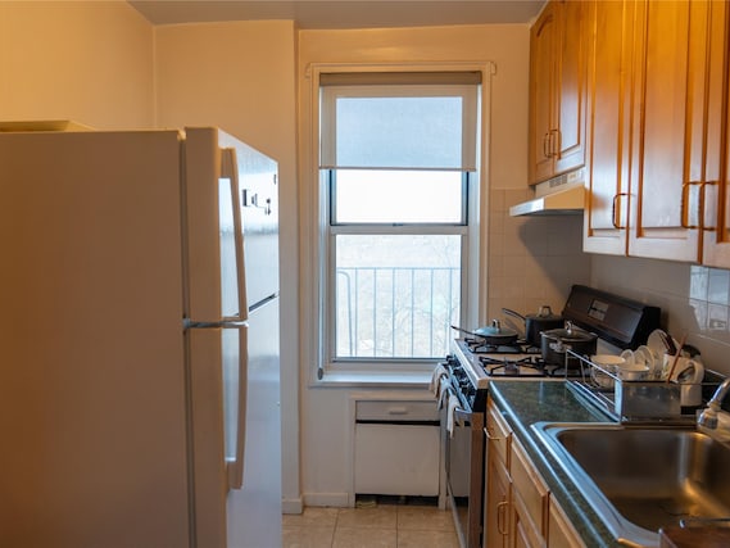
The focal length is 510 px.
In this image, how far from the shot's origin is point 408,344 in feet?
9.50

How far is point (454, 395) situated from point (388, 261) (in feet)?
3.18

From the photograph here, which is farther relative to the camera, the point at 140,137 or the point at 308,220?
the point at 308,220

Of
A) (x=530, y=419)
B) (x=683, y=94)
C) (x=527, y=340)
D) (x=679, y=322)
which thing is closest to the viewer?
(x=683, y=94)

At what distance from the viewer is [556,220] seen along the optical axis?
8.59 ft

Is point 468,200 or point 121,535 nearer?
point 121,535

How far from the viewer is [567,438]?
1.39m

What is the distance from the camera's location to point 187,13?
8.04 feet

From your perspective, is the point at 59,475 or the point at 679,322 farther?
the point at 679,322

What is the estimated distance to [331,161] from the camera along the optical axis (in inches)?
106

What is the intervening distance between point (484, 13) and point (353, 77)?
0.70m

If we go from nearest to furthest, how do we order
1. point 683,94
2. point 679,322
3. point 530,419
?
point 683,94, point 530,419, point 679,322

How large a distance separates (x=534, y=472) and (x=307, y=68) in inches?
85.5

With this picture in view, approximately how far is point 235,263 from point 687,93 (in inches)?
47.0

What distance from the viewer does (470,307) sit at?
9.23 feet

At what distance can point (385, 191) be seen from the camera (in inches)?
112

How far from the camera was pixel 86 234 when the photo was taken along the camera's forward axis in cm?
129

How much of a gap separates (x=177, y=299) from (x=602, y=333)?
5.55 feet

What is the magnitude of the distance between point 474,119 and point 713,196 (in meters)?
1.70

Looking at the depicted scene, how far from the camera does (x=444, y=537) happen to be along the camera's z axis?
2475 millimetres

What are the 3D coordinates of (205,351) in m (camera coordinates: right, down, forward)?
(-0.41, 0.20, 1.30)

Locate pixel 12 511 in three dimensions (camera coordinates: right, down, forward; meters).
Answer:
(-0.95, 0.64, 1.35)

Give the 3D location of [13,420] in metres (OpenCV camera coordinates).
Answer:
(-0.93, 0.39, 1.33)
